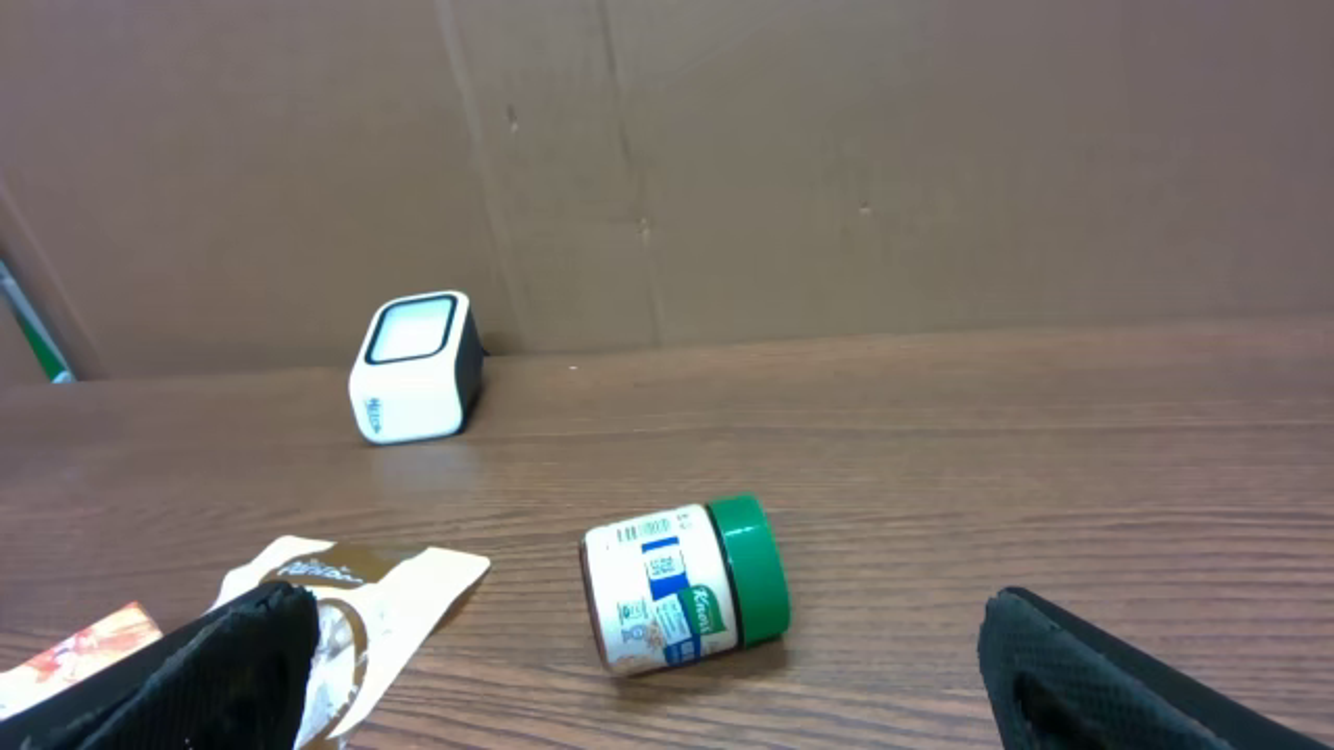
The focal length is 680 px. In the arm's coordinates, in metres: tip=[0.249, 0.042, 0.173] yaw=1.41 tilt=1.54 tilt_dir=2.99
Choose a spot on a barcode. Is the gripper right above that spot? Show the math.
Barcode: pixel (655, 528)
Spot straight below the gripper: below the picture
Offset right in the picture ≈ -0.022 m
Offset up in the picture ≈ 0.169 m
Picture right, in the arm's axes = (cos(yaw), sin(yaw)) = (cos(1.41), sin(1.41)) = (0.160, 0.987)
Picture up, in the arm's axes = (-sin(yaw), cos(yaw)) = (-0.987, 0.160)
Move = offset right × picture right + offset up × picture up = -0.022 × (0.160, 0.987) + 0.169 × (-0.987, 0.160) = (-0.170, 0.005) m
Target = tip + move = (0.249, 0.042) + (-0.170, 0.005) = (0.079, 0.047) m
Distance to move = √((-0.170)² + 0.005²) = 0.170 m
Lined up (within 0.02 m)? 0.170 ≥ 0.02, so no
